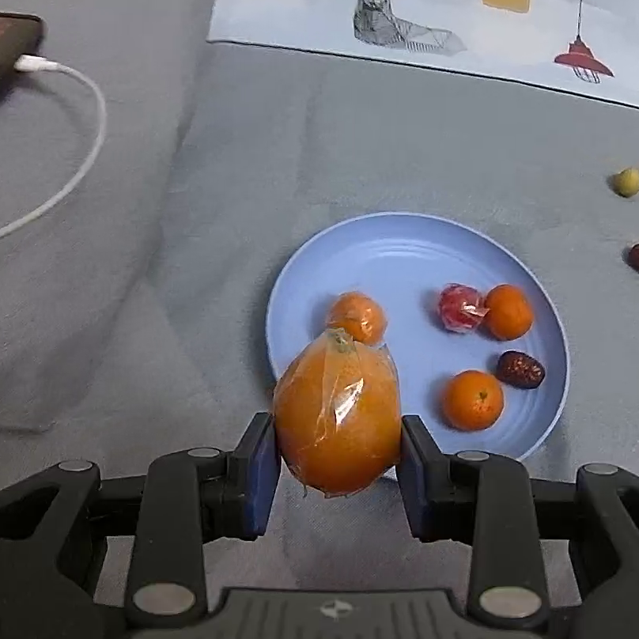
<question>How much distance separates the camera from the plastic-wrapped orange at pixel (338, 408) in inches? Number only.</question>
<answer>5.3</answer>
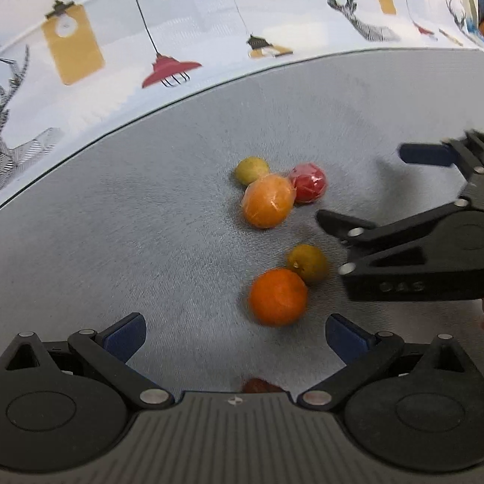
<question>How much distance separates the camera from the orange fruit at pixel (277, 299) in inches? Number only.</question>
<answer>6.3</answer>
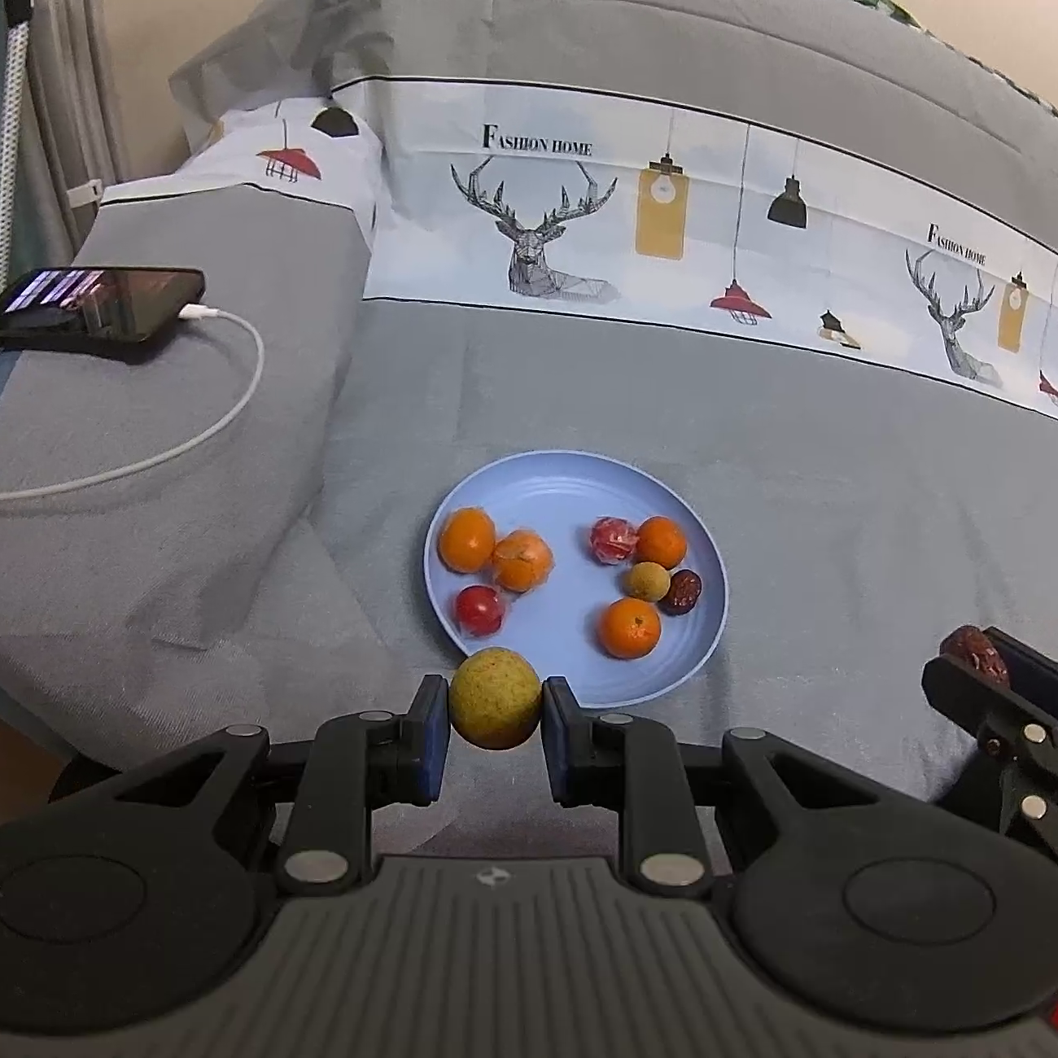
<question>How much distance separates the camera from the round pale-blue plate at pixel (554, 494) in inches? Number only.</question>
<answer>17.4</answer>
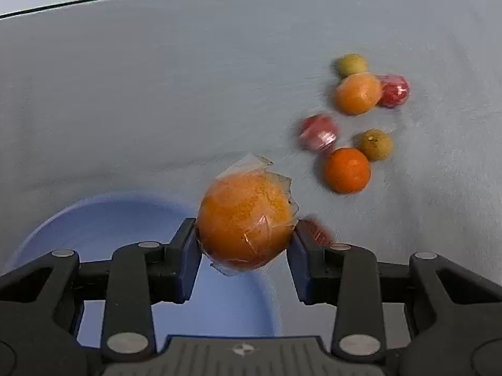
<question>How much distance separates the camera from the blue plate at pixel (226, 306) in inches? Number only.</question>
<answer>10.3</answer>
